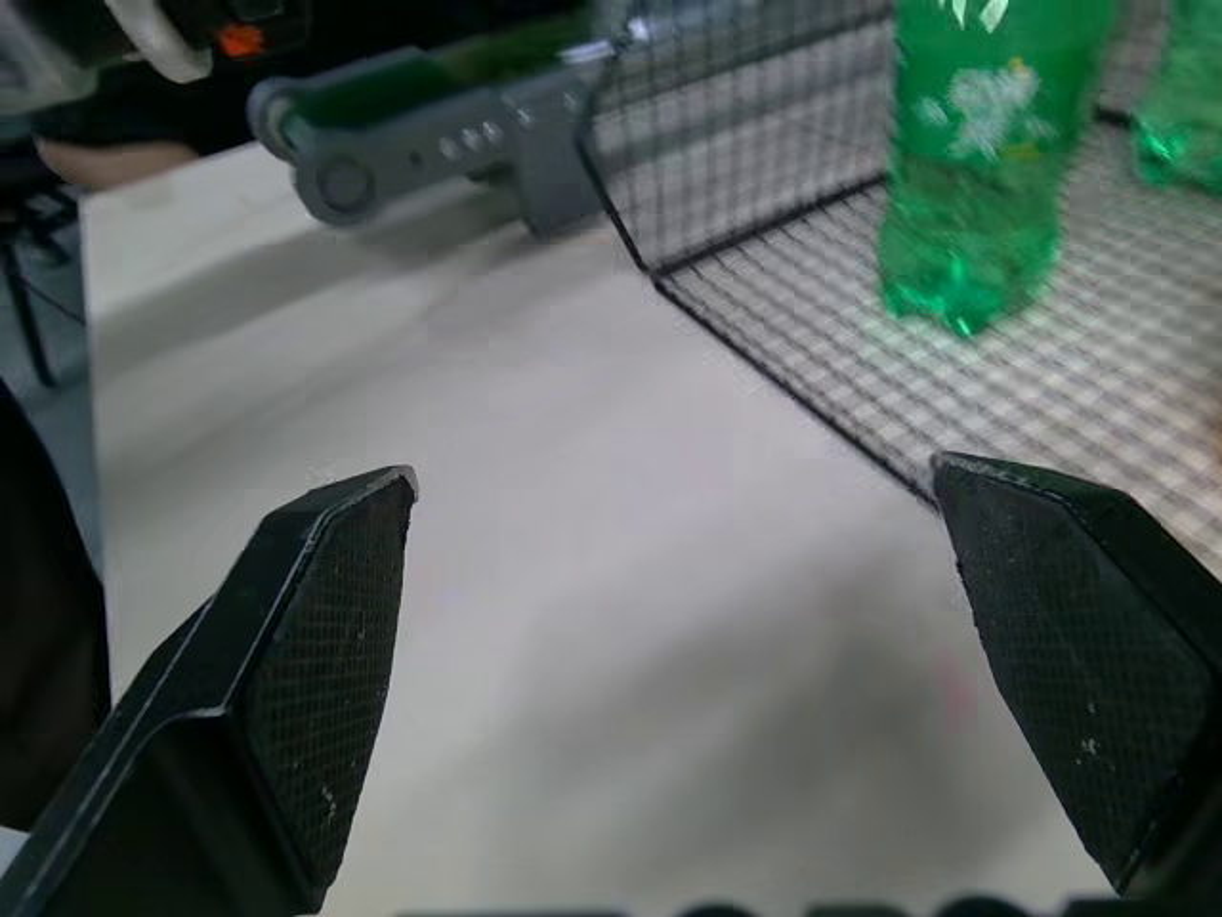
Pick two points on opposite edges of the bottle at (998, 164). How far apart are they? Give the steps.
Actual size ≈ 5.3 cm
Endpoints: (894, 156), (1065, 170)
Size in the image = √((1065 − 894)² + (170 − 156)²) = 172 px
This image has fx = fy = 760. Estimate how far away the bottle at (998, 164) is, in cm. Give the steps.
Depth = focal length × actual size / size in the image = 760 × 5.3 / 172 = 23.4 cm
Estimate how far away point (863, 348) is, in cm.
28.3
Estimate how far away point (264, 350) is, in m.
0.340
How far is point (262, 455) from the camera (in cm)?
28.4
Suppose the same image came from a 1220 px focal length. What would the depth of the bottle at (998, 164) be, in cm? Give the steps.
Depth = focal length × actual size / size in the image = 1220 × 5.3 / 172 = 37.6 cm
